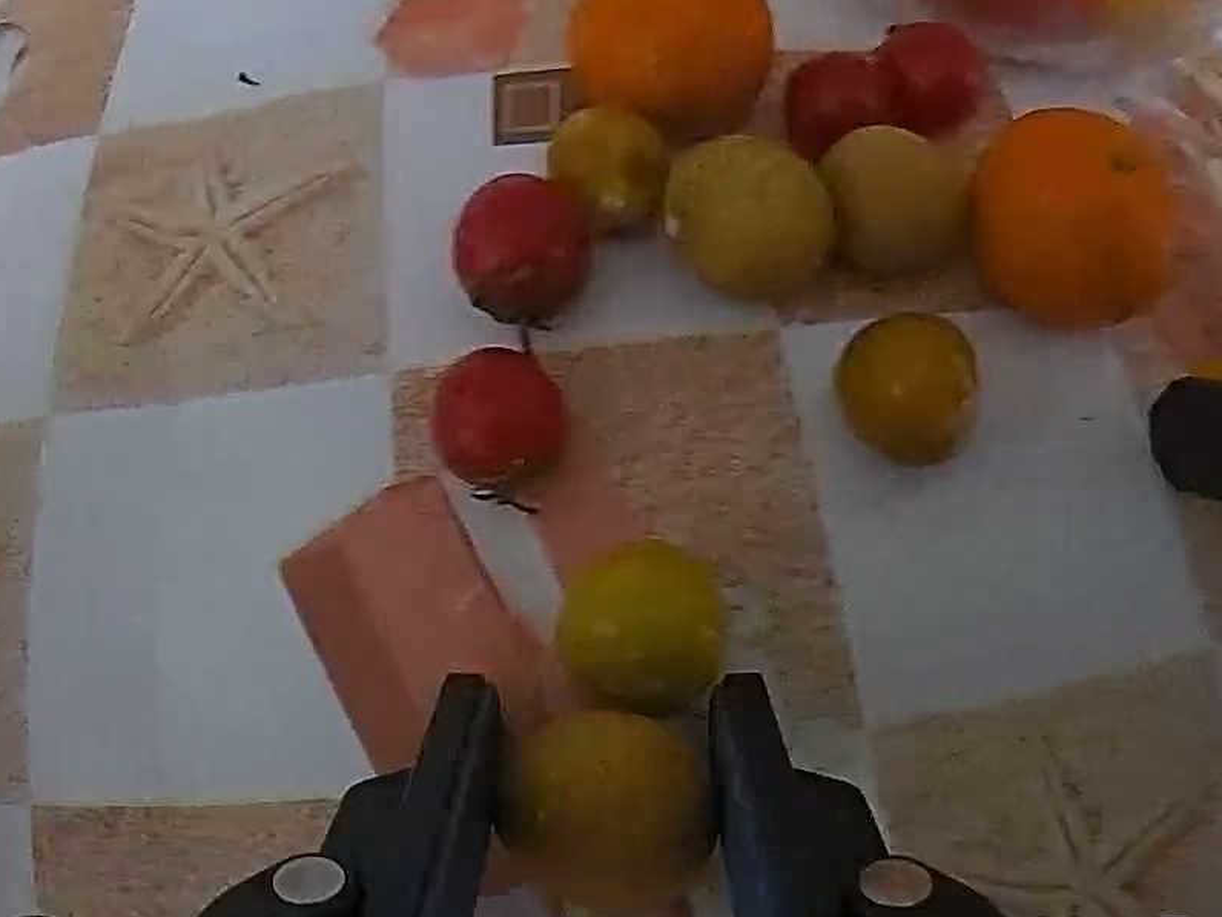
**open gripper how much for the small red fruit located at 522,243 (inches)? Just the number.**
0.8

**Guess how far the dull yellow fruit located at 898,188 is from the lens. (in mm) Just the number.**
141

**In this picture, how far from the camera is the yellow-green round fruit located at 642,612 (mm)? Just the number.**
119

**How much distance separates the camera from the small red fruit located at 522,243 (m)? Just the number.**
0.137

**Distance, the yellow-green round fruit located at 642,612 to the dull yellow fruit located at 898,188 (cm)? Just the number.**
7.8

